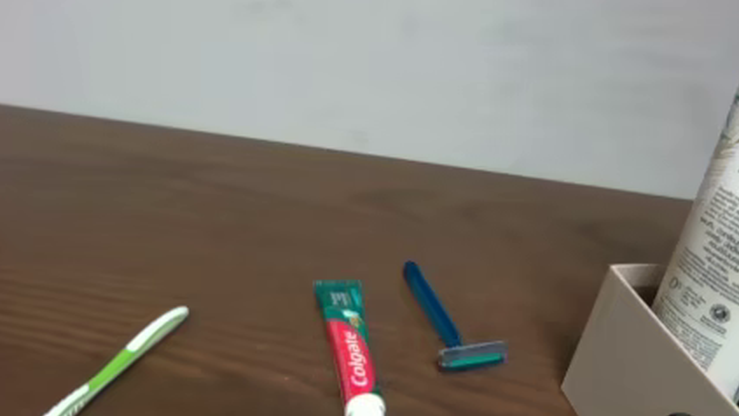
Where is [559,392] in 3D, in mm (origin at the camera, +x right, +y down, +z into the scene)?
(116, 113, 338)

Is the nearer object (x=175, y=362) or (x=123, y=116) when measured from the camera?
(x=175, y=362)

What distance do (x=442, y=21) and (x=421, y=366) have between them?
13.60 inches

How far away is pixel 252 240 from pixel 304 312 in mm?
100

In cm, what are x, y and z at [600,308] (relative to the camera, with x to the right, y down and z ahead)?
(12.8, 5.6, 30.9)

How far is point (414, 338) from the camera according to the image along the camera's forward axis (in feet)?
1.214

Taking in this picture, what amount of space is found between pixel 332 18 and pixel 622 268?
1.250 feet

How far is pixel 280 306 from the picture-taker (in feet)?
1.266

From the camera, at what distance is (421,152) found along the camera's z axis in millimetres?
620

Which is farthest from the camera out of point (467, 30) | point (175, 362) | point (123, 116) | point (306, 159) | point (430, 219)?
point (123, 116)

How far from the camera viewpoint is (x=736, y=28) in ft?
1.729

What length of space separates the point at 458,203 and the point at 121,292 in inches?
12.23

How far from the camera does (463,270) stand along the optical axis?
1.471 feet

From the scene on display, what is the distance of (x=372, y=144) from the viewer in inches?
24.50

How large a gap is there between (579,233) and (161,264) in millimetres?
362

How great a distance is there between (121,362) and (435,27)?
409 mm

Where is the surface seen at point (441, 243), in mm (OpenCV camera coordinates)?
(61, 31, 480)

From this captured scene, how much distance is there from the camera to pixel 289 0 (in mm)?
561

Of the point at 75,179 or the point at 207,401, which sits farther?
the point at 75,179

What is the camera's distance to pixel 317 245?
0.459m

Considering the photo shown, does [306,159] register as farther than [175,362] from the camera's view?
Yes

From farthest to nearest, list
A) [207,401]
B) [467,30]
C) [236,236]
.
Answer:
[467,30], [236,236], [207,401]

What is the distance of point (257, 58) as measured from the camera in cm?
59.1
